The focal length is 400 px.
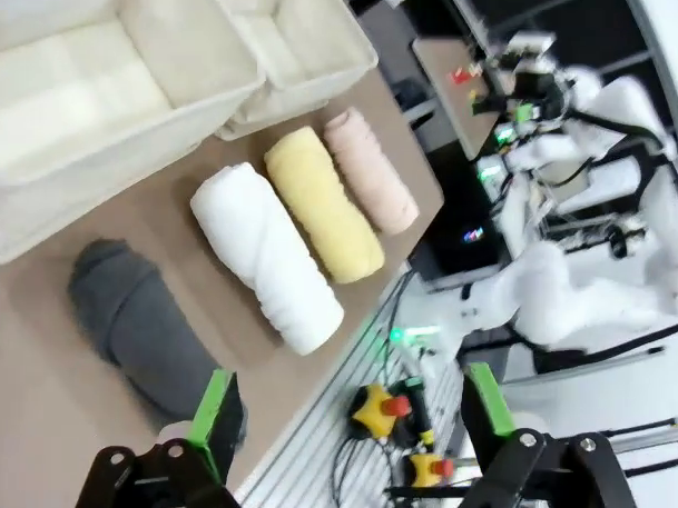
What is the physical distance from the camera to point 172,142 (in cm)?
31.7

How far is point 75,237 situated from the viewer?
1.018 ft

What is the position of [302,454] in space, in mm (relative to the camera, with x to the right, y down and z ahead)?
(-62, 333, 614)

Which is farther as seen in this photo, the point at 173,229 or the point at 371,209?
the point at 371,209

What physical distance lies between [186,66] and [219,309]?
0.268 metres

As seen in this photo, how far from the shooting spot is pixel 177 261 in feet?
1.277

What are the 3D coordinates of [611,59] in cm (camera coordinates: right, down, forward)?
(253.3, -184.6, 284.6)

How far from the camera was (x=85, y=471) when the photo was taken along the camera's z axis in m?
0.252

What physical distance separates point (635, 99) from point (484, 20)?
358.5 centimetres

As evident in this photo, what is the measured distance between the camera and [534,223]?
2437mm

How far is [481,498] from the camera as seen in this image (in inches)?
2.86

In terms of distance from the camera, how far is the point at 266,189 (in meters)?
0.416

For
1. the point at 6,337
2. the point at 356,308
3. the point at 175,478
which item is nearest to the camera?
the point at 175,478

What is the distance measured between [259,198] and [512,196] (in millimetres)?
2042

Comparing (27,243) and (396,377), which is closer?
(27,243)

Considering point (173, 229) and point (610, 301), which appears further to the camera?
point (610, 301)

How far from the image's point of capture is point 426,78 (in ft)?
5.283

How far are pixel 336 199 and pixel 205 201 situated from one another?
182 millimetres

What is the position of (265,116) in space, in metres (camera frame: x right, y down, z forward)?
(-0.089, -0.167, 0.464)

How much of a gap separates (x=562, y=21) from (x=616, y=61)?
633 millimetres

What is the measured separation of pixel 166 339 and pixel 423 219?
66.8 centimetres

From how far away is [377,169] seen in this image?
628mm

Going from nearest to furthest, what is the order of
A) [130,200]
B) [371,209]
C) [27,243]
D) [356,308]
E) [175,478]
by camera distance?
[175,478]
[27,243]
[130,200]
[356,308]
[371,209]
